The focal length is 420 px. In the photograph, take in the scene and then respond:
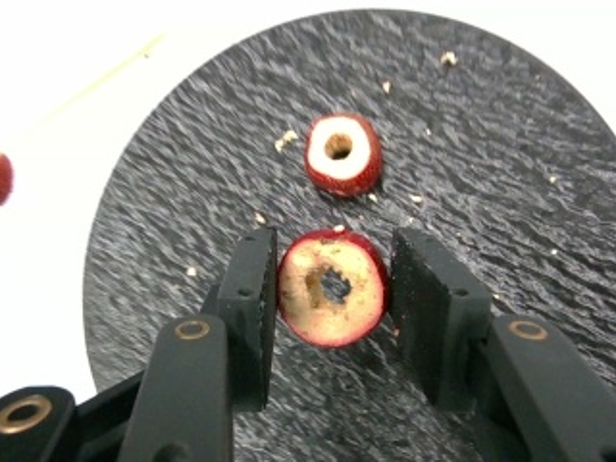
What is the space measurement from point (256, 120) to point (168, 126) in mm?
40

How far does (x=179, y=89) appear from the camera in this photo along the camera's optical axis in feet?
0.609

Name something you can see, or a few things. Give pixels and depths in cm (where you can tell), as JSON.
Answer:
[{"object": "plate", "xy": [516, 193], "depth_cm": 14.8}, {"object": "cored red fruit ring", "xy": [333, 289]}]

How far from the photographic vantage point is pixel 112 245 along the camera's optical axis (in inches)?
7.05

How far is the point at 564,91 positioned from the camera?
144mm

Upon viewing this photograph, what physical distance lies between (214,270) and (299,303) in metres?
0.097

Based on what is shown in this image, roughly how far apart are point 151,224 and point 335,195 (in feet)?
0.268

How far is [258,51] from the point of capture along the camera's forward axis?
0.181 meters

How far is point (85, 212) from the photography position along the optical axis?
21.2 cm

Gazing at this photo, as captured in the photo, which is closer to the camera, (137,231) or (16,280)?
(137,231)

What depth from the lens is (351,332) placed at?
0.084m

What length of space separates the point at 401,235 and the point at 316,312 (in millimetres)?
28

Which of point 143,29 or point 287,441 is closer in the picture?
point 287,441

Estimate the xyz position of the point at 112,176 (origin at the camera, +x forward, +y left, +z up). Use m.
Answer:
(0.184, 0.087, 0.024)

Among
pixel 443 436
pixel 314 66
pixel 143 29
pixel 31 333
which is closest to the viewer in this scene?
pixel 443 436

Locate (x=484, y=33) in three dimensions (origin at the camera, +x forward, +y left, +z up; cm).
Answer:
(15.5, -6.5, 7.3)

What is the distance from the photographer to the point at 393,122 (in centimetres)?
16.7

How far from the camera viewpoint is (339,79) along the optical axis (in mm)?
174
